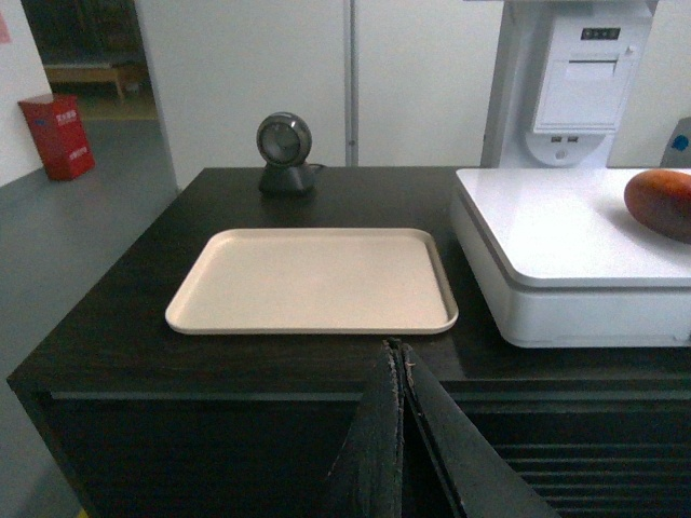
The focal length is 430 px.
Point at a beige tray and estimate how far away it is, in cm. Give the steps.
Position in the image: (267, 281)
Opposite edges: (184, 281), (447, 281)
Apparent size = 447 − 184 = 263 px
Physical size ≈ 30.0 cm
Depth = focal length × physical size / apparent size = 430 × 30.0 / 263 = 49.0 cm
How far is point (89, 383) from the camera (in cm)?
38.1
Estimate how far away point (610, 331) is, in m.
0.375
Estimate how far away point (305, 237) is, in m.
0.607
